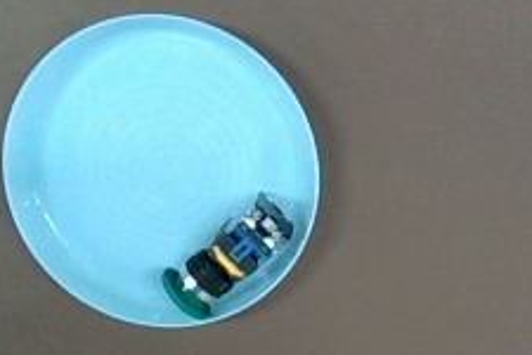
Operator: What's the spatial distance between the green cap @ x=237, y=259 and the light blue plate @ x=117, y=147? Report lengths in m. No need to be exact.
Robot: around 0.10m
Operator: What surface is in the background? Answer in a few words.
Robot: A plain brownish-grey surface
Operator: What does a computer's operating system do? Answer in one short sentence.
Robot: It manages the computer's hardware and runs its programs.
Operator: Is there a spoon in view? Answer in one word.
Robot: No
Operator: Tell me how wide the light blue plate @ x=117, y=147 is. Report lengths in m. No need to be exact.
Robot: around 0.19m
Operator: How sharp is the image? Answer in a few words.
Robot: Slightly blurry, low resolution
